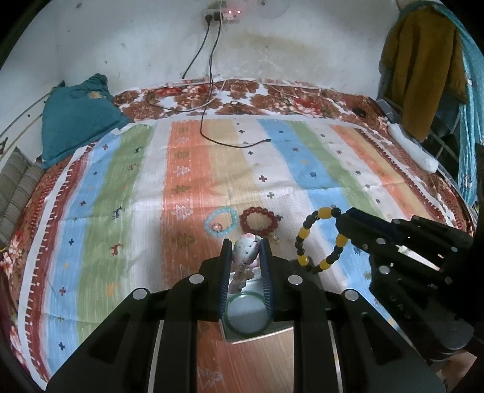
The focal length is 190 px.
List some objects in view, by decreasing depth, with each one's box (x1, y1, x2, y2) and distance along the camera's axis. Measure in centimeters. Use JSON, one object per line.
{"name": "light blue beaded bracelet", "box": [204, 206, 239, 238], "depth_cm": 36.3}
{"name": "red beaded bracelet", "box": [240, 206, 278, 236], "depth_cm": 34.1}

